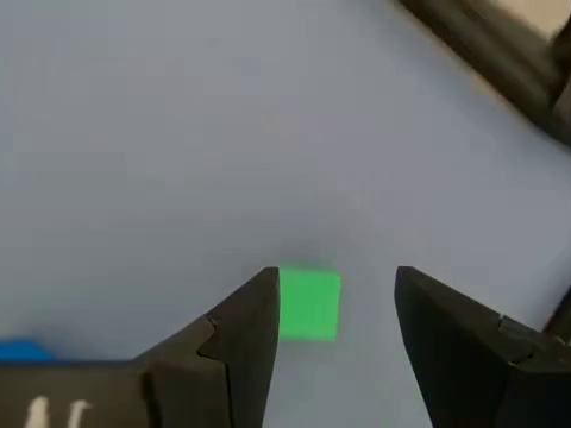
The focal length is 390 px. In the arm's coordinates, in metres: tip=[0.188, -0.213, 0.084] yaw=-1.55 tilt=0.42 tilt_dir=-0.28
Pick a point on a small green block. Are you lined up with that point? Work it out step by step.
Small green block: pixel (308, 302)
Going straight down, the gripper lands at: (300, 260)
Offset right in the picture ≈ -0.001 m
Offset up in the picture ≈ -0.014 m
Picture right, in the arm's axes = (cos(yaw), sin(yaw)) = (cos(-1.55), sin(-1.55)) = (0.021, -1.000)
Picture up, in the arm's axes = (-sin(yaw), cos(yaw)) = (1.000, 0.021)
Move = offset right × picture right + offset up × picture up = -0.001 × (0.021, -1.000) + (-0.014) × (1.000, 0.021) = (-0.014, 0.001) m
Goal = tip + move = (0.188, -0.213) + (-0.014, 0.001) = (0.174, -0.212) m
Length of the move = √((-0.014)² + 0.001²) = 0.014 m
Lined up (within 0.02 m)? 0.014 < 0.02, so yes
